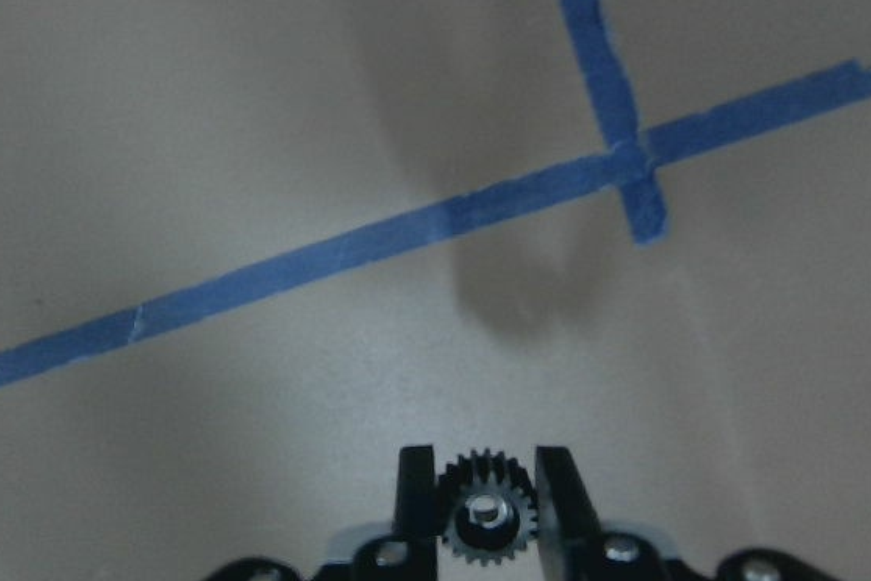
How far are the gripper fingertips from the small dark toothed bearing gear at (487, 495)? 0.9 centimetres
